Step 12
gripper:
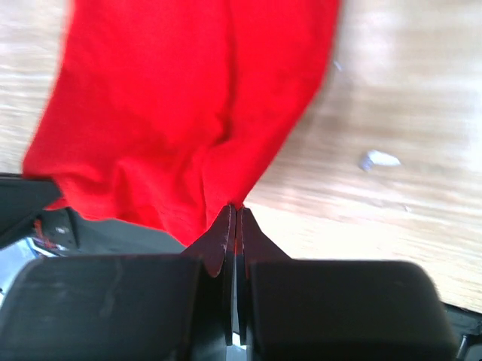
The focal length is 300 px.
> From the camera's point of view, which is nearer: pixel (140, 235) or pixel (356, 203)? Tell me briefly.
I'd say pixel (356, 203).
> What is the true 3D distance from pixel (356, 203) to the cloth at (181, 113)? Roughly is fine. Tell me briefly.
Estimated: 5 inches.
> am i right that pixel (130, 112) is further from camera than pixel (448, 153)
yes
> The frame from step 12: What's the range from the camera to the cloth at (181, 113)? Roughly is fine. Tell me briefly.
9 inches or so.
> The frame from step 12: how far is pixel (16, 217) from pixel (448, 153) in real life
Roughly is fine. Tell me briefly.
About 10 inches, straight-line.
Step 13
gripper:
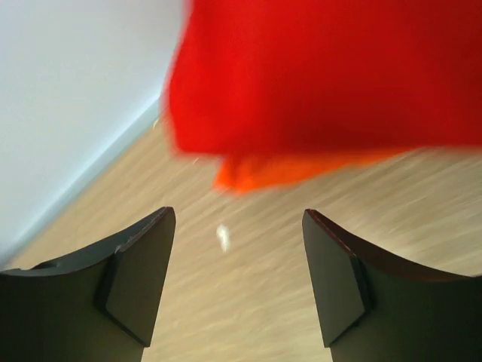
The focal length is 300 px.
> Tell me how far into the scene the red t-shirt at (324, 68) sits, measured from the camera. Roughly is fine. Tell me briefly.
Estimated at 7 inches.
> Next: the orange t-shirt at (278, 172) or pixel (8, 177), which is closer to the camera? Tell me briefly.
The orange t-shirt at (278, 172), it seems.
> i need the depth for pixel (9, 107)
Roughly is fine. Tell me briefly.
13 inches or so.
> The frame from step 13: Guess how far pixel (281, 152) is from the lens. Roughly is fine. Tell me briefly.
I'd estimate 8 inches.
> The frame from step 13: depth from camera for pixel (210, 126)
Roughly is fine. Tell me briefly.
Depth: 9 inches.
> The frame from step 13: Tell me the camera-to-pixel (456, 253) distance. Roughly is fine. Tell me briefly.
9 inches or so.
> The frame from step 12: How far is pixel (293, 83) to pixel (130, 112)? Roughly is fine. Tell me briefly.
It's about 5 inches.
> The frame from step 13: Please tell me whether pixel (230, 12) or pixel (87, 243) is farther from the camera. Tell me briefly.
Pixel (87, 243) is deeper.
